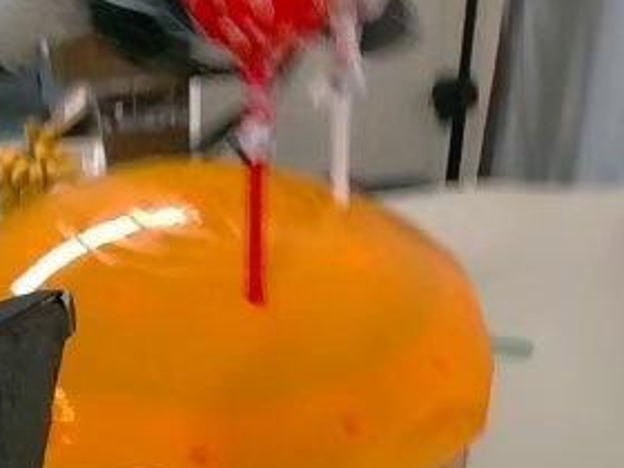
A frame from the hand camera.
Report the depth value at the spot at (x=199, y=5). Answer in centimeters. 16.8
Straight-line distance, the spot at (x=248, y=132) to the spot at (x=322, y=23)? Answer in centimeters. 2.5
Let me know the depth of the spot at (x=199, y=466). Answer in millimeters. 167
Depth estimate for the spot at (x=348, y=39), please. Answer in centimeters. 17.7
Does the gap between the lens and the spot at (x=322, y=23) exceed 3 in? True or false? True.
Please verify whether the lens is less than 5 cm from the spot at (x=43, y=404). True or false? False.
